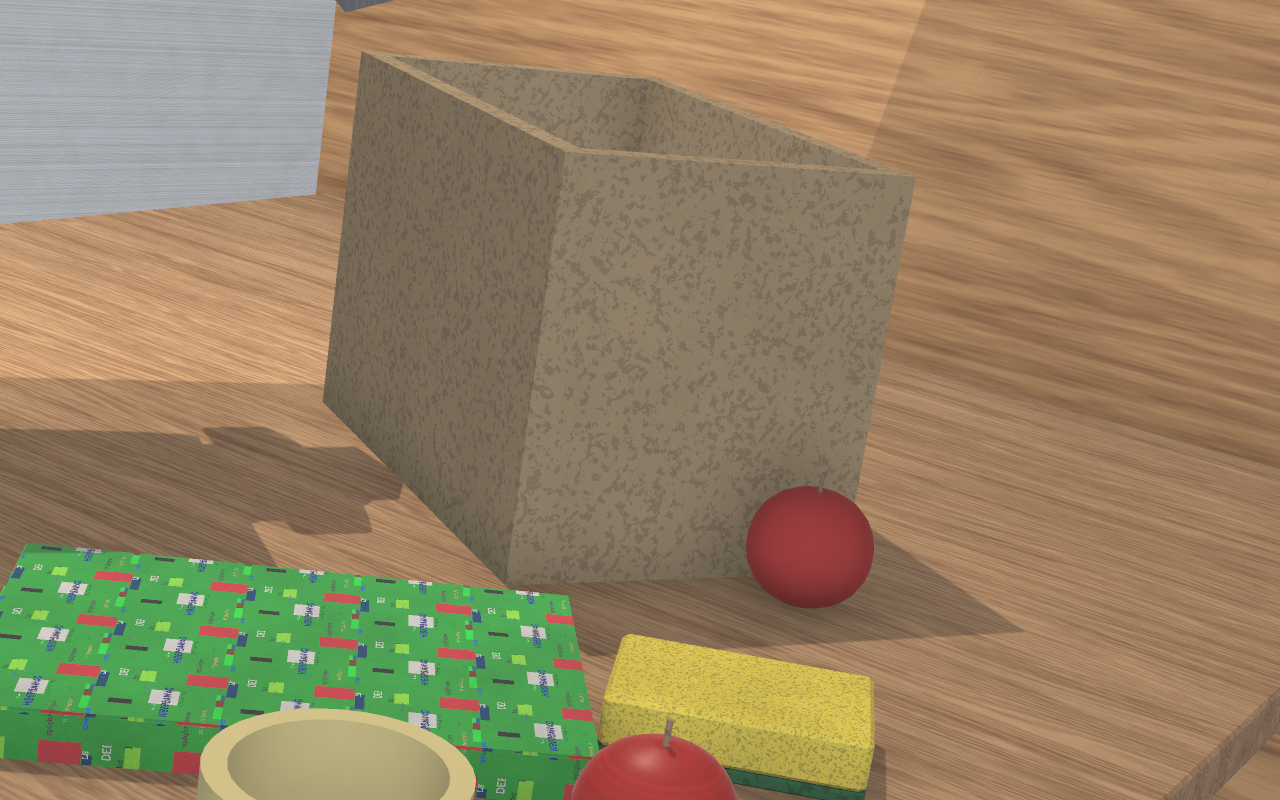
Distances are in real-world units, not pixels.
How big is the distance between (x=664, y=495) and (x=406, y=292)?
0.677ft

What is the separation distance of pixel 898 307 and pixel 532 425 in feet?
2.20

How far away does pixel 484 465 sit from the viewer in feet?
3.40

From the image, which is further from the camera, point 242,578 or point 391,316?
point 391,316

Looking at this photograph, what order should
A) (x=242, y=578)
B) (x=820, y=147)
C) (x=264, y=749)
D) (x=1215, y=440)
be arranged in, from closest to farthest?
(x=264, y=749)
(x=242, y=578)
(x=820, y=147)
(x=1215, y=440)

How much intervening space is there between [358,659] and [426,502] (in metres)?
0.26

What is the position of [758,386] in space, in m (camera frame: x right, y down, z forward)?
(0.061, -0.007, 1.041)

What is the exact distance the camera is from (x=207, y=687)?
2.625 ft

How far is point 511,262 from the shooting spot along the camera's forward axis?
100.7 centimetres

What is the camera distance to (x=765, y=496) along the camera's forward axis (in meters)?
1.06

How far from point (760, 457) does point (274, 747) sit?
1.306ft

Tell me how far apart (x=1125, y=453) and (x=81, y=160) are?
3.35 meters

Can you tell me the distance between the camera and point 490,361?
102.9cm

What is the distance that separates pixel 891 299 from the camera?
1.06 metres

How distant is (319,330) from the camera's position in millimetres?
1428

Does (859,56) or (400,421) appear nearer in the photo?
(400,421)

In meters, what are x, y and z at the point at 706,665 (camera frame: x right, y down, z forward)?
(0.029, 0.115, 0.877)

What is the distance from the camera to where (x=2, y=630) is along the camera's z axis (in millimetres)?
823

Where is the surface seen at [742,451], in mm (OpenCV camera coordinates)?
(53, 27, 1049)

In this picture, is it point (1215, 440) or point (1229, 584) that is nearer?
point (1229, 584)

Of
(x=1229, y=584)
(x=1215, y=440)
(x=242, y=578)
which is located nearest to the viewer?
(x=242, y=578)

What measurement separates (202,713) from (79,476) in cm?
33.0

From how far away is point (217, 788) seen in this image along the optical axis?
666 millimetres
